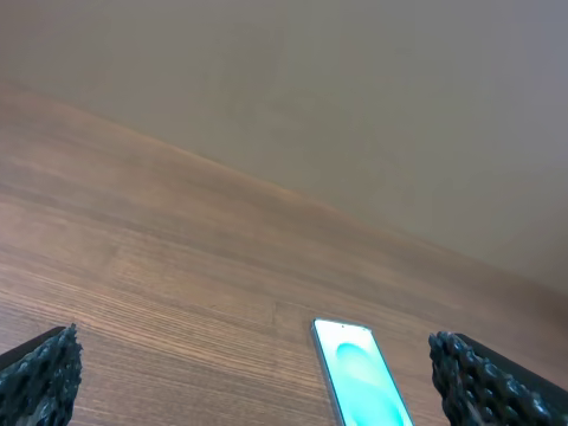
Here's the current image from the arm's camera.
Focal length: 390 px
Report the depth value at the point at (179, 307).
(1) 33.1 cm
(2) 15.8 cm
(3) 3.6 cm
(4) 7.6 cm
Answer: (1)
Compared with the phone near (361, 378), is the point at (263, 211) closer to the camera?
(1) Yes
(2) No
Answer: (2)
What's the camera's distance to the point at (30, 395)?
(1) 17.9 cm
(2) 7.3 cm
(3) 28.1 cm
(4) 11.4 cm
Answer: (2)
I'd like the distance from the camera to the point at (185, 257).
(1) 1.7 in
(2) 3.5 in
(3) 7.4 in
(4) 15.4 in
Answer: (4)
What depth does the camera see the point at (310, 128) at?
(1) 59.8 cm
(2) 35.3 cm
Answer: (1)
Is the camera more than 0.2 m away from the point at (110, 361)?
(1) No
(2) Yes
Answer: (2)
